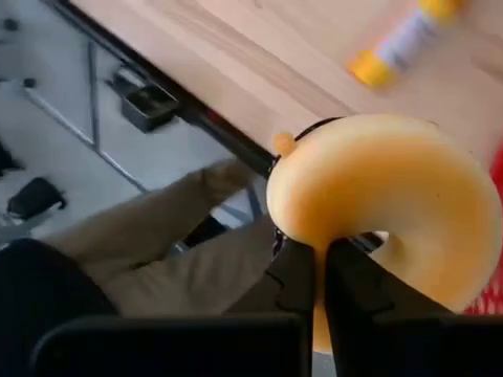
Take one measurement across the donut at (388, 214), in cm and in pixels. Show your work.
Real size ≈ 5.7 cm
Edge pixels: (304, 243), (492, 184)
Size in the image = sqrt((492 - 304)^2 + (243 - 184)^2) = 197 px
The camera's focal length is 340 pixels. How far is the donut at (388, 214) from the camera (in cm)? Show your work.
Distance from the camera = focal length * real size / size in the image = 340 * 5.7 / 197 = 9.8 cm
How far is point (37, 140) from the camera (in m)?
2.85
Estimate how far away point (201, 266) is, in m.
0.77
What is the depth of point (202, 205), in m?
1.00
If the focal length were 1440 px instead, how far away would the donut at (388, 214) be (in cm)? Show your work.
Distance from the camera = focal length * real size / size in the image = 1440 * 5.7 / 197 = 41.7 cm
